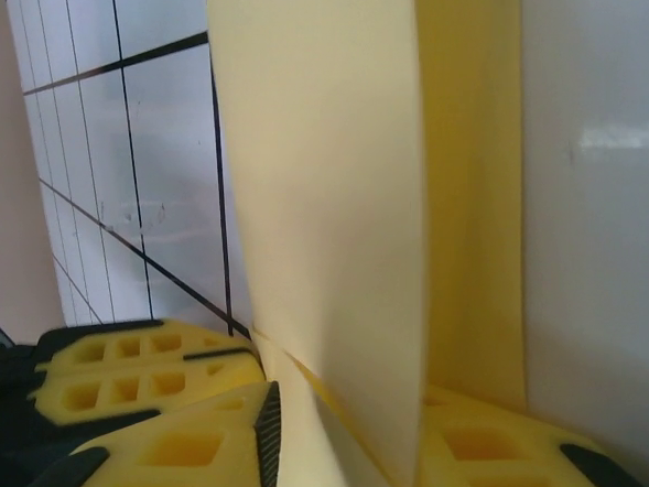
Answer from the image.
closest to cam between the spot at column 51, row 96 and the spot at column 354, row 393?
the spot at column 354, row 393
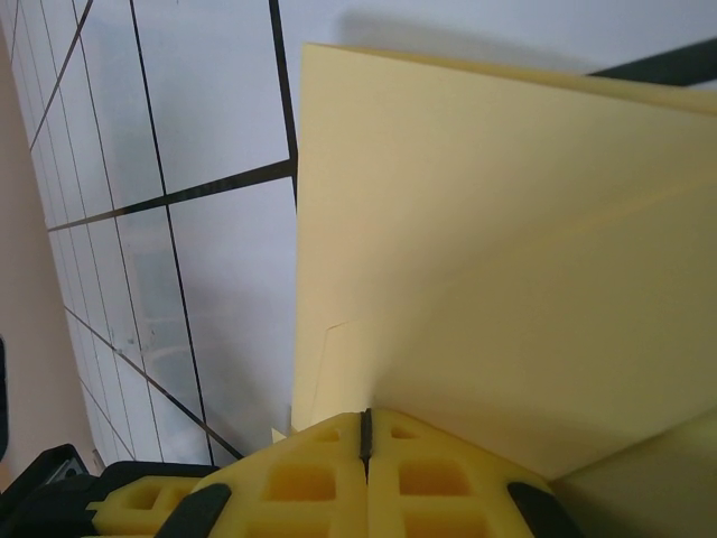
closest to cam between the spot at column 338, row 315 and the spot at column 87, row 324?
the spot at column 338, row 315
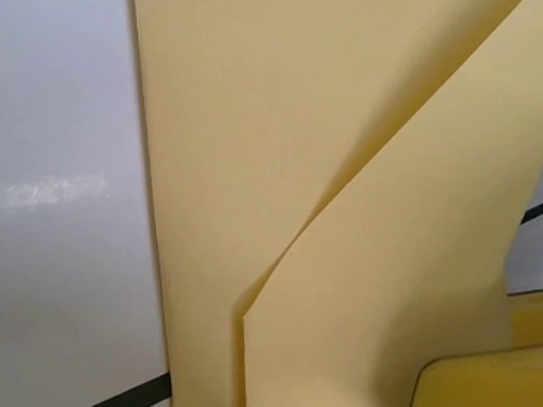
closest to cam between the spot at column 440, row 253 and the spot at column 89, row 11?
the spot at column 89, row 11
